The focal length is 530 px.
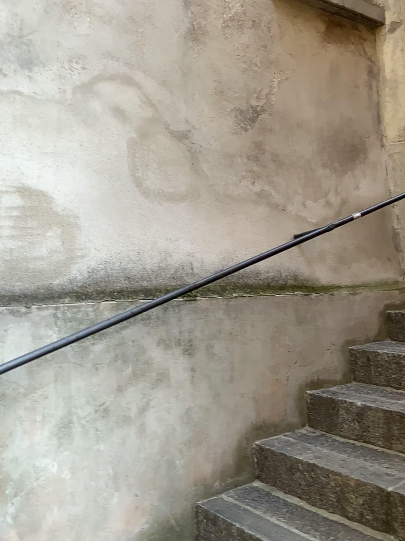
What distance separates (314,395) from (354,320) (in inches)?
19.7

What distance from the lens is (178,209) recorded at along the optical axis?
2.25 metres

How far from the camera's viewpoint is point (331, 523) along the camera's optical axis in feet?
5.92

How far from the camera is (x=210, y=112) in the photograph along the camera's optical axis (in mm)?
2417

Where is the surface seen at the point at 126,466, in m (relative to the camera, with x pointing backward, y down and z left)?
(-1.92, 0.70, 0.27)

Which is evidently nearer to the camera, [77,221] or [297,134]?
[77,221]

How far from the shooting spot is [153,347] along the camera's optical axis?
80.0 inches

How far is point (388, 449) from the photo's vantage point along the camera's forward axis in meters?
2.01

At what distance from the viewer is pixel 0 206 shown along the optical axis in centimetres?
184

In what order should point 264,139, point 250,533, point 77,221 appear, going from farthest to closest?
point 264,139 → point 77,221 → point 250,533

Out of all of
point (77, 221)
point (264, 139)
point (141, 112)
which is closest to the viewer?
point (77, 221)

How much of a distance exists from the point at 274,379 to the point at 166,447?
1.90ft

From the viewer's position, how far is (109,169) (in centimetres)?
210

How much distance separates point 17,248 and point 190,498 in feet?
3.72

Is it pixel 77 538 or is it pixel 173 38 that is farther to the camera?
pixel 173 38

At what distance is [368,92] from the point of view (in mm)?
3000

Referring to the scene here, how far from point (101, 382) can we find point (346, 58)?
2.24 meters

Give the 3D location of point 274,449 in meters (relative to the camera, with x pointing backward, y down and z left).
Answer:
(-2.12, 0.71, -0.29)

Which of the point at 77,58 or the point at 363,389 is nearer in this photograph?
the point at 77,58

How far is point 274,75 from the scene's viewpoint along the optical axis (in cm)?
265

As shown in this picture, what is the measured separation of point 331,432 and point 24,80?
6.13 ft

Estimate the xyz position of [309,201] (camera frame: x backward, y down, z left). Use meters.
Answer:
(-2.64, -0.35, -0.54)

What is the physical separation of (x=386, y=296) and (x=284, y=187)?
31.9 inches
